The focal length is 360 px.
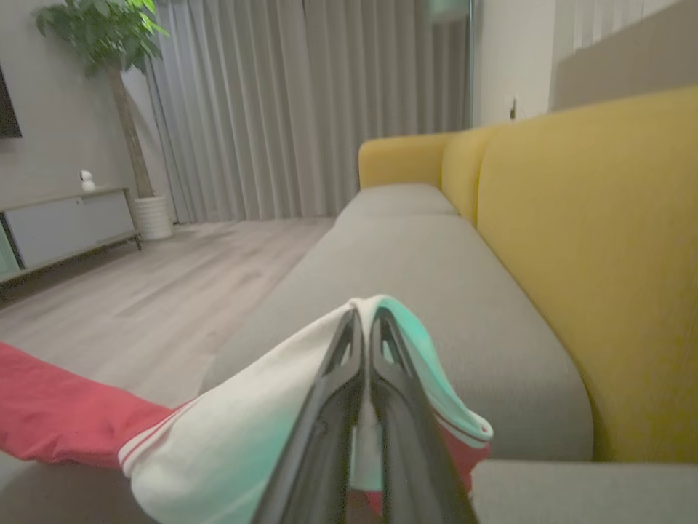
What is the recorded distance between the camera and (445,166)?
2.297 metres

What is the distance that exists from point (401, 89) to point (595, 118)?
3.037 meters

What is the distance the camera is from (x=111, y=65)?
293.0 centimetres

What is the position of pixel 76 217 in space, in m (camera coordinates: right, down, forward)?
(-1.727, -0.282, 2.324)

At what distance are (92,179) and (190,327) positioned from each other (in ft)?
7.205

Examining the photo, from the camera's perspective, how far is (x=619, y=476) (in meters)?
0.267

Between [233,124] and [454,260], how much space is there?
3.330m

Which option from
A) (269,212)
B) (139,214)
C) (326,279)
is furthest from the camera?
(269,212)

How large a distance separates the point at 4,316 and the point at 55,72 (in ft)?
6.192

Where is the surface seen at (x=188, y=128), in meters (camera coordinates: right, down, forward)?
(-1.566, -1.300, 3.648)

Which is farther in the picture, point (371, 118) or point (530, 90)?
point (371, 118)

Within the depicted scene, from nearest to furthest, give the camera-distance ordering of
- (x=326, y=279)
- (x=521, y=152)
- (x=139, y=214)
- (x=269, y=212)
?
(x=326, y=279)
(x=521, y=152)
(x=139, y=214)
(x=269, y=212)

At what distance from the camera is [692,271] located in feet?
1.085

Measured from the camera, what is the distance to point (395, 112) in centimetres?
338.5

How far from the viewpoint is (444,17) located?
2.710 meters

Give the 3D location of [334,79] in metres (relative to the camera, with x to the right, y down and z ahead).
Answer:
(-0.126, -1.638, 3.357)

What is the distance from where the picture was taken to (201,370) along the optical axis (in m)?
1.140

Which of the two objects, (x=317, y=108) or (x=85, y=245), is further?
(x=317, y=108)

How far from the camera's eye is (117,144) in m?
3.183

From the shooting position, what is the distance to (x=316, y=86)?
338.8 centimetres

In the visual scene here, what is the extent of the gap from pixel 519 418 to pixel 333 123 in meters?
3.408

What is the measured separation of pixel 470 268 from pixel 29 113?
3.072m

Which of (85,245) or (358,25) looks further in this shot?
(358,25)
